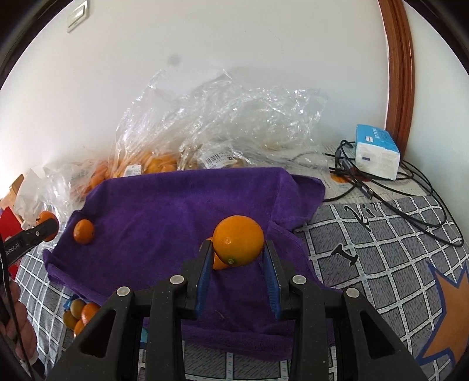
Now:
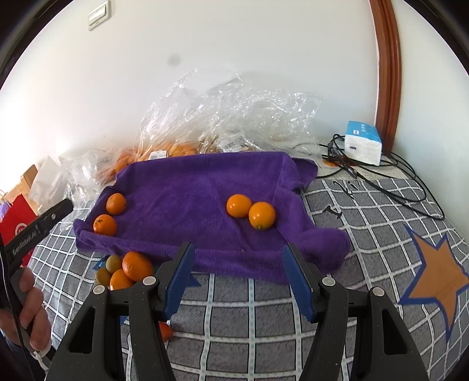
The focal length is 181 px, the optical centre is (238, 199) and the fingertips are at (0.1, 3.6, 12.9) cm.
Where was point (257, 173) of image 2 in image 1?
[246, 197]
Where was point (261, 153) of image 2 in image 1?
[253, 170]
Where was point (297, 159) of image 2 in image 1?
[298, 177]
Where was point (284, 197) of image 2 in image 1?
[280, 239]
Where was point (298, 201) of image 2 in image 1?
[298, 246]
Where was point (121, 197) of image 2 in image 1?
[88, 224]
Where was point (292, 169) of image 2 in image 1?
[292, 194]
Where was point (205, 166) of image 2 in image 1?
[183, 186]
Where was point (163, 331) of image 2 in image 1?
out of view
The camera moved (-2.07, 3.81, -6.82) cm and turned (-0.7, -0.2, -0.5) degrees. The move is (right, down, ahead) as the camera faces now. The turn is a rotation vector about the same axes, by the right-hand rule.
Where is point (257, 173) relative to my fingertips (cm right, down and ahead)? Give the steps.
Match in image 1: (246, 197)
Lens distortion: small
Without the rotation = (246, 197) rotated by (0.7, 0.2, 0.5) degrees = (247, 195)
Disparity in y = 195 - 173 = 22 px
Pixels from centre = 195 - 199 = -4 px
Depth = (focal length * move down - pixels from centre * move ahead) / disparity = (181 * 3.81 - (-4) * (-6.82)) / 22 = (689.61 - 27.28) / 22 = 662.33 / 22 = 30.1 cm
Right of the camera = (x - centre x) * depth / focal length = (257 - 238) * 30.1 / 181 = 3.2 cm
Down from the camera = (y - centre y) * depth / focal length = (173 - 199) * 30.1 / 181 = -4.3 cm
From the fingertips = (right, down, depth) - fingertips = (3.2, -4.3, 30.1) - (0.1, 3.6, 12.9) = (3.1, -7.9, 17.2) cm
Is that point where the fingertips would close? no
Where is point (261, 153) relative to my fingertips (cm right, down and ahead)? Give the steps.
Match in image 1: (253, 170)
Lens distortion: too large to triangulate
Depth: about 30.7 cm
Right of the camera: about 4.1 cm
Down from the camera: about -8.1 cm
From the fingertips = (right, down, depth) - fingertips = (4.1, -8.1, 30.7) - (0.1, 3.6, 12.9) = (4.0, -11.7, 17.8) cm
Is that point where the fingertips would close? no
